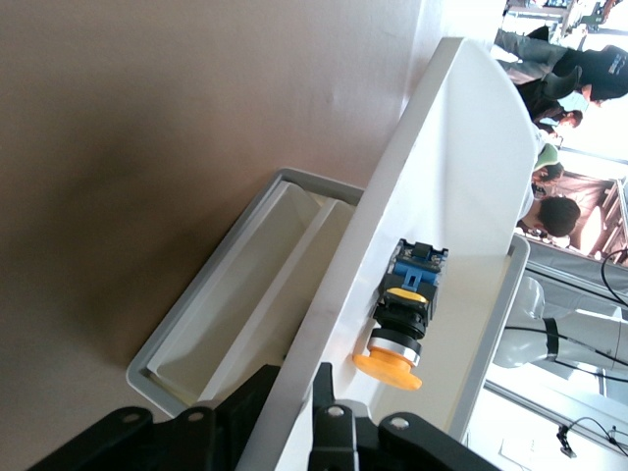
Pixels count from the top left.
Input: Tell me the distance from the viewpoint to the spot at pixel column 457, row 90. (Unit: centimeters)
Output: 25.1
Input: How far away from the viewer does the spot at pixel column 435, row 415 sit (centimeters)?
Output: 29.8
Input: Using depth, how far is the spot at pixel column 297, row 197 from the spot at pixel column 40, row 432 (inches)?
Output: 13.0
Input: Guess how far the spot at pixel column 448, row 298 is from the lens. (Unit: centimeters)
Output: 36.6
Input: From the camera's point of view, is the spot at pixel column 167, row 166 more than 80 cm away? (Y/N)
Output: N
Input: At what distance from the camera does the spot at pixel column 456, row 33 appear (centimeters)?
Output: 93.4
